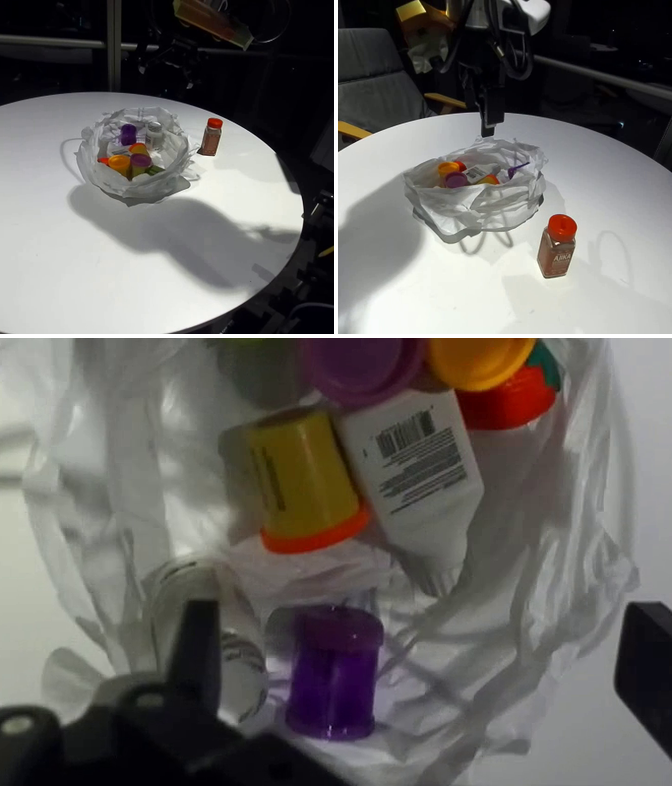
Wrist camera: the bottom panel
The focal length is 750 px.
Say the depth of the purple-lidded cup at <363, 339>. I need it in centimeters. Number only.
29.2
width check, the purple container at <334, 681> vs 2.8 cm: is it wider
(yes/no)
Yes.
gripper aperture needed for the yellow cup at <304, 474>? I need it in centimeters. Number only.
4.1
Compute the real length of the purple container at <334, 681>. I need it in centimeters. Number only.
6.5
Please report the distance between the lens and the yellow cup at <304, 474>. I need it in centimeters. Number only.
32.2
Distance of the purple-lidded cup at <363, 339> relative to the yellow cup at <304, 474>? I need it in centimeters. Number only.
6.3
